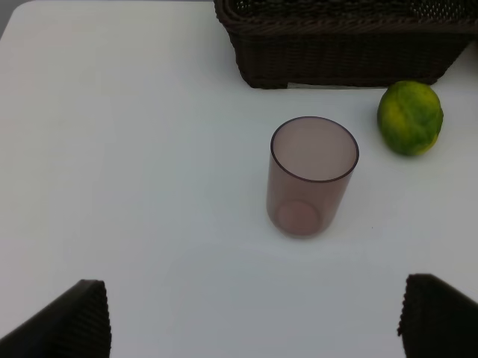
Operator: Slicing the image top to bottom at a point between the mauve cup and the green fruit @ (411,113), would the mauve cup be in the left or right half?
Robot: left
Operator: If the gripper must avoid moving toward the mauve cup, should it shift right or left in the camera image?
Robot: left
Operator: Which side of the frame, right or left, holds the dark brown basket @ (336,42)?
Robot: right
